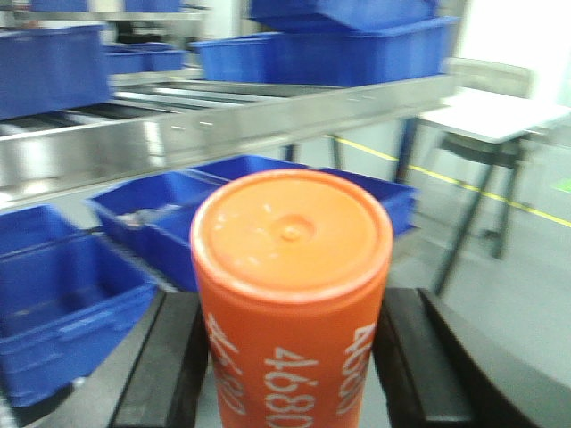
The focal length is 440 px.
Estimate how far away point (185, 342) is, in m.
0.093
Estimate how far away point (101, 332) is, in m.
1.033
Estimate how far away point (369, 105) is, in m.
1.115
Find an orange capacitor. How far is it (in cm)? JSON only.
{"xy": [293, 295], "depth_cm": 8.0}
